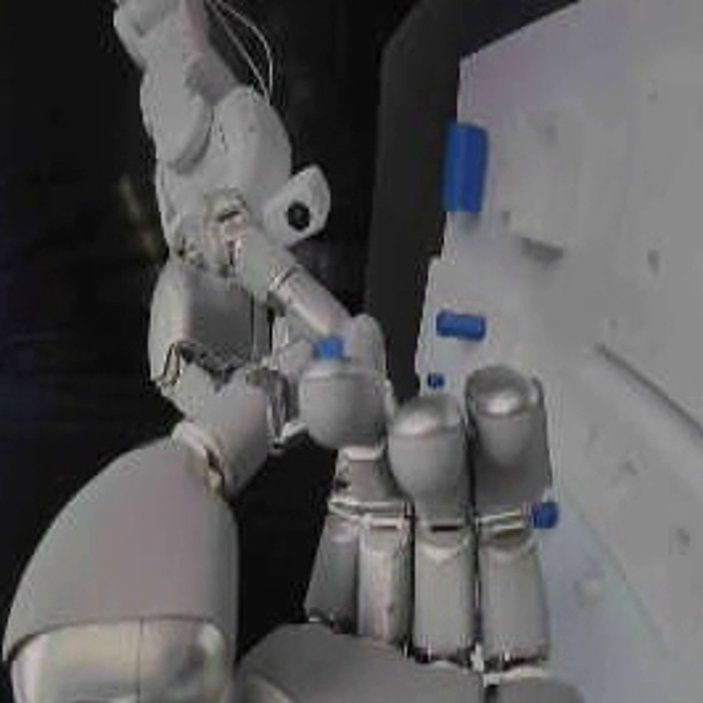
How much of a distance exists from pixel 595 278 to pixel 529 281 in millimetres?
61

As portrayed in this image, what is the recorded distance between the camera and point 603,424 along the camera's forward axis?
15.8 centimetres

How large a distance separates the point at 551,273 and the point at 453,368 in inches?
5.02

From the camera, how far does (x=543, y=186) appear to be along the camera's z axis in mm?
189

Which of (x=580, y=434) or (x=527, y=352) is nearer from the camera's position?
(x=580, y=434)

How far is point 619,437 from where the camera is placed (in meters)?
0.146

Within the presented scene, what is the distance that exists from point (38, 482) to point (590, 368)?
1.118 metres

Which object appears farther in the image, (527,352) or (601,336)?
(527,352)

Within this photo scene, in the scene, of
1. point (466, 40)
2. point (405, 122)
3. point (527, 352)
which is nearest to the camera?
point (527, 352)

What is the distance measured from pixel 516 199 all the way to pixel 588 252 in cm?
5.5

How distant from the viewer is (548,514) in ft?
0.601

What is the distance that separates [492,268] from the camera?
0.277m

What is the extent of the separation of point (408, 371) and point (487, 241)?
238mm

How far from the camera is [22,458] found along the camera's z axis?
2.442ft

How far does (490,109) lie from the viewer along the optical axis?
0.880 ft

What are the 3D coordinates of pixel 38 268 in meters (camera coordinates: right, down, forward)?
(-1.190, -0.311, 1.056)

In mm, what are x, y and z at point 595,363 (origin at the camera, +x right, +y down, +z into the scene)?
(129, 1, 169)

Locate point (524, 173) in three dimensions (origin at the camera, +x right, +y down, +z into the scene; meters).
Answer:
(0.108, -0.090, 0.206)

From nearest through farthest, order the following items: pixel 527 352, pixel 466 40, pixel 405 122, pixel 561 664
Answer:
pixel 561 664 < pixel 527 352 < pixel 466 40 < pixel 405 122

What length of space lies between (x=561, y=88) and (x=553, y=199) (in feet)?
0.197

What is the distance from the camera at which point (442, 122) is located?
14.73 inches

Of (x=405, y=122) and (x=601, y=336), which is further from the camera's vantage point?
(x=405, y=122)

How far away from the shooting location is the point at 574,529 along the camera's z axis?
17.0 centimetres
